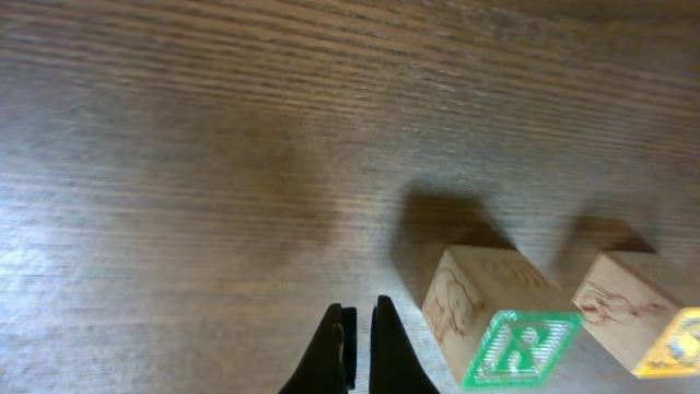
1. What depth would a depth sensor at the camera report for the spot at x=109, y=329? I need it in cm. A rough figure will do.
11 cm
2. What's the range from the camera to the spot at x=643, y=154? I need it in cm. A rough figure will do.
12 cm
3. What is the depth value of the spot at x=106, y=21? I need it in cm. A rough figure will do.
8 cm
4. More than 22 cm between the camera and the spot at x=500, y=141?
no
